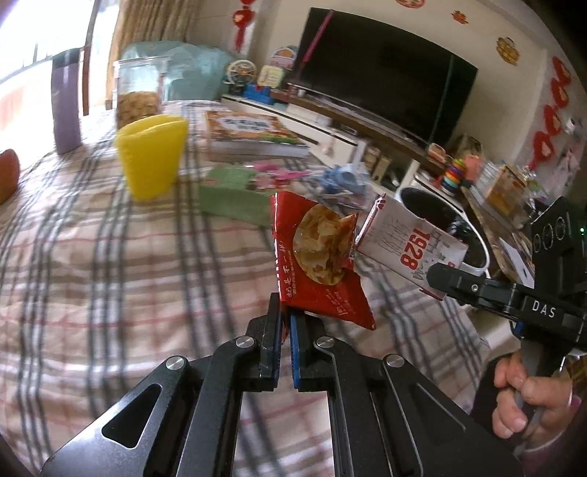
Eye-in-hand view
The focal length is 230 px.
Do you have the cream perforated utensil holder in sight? no
Need depth of point (147, 257) from the camera. Give it in inches. The distance between the lens and point (147, 257) is 6.2 in.
At what distance from the camera does the red crinkly foil chip packet appear? Give it in inches. The red crinkly foil chip packet has a depth from the camera of 4.2 in.
